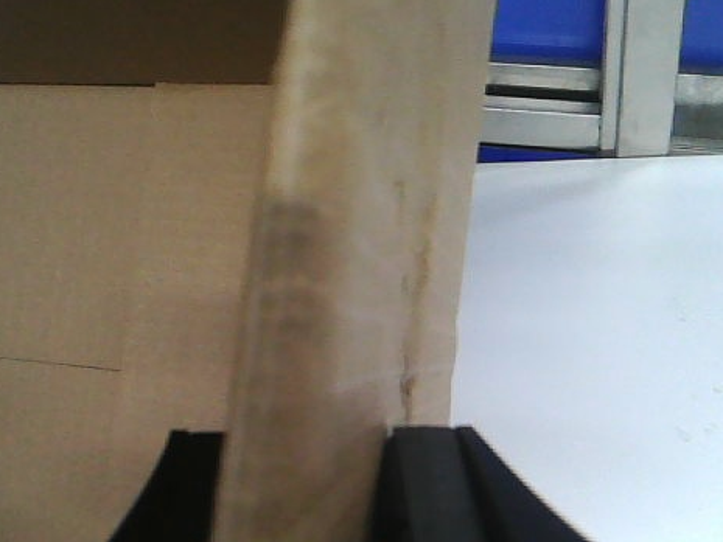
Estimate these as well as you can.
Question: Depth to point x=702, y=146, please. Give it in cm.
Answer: Its depth is about 76cm.

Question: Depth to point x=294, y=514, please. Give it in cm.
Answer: Its depth is about 7cm.

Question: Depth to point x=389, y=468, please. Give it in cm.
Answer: Its depth is about 10cm.

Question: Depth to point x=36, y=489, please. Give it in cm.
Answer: Its depth is about 33cm.

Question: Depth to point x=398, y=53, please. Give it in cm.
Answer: Its depth is about 10cm.

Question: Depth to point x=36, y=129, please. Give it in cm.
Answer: Its depth is about 35cm.

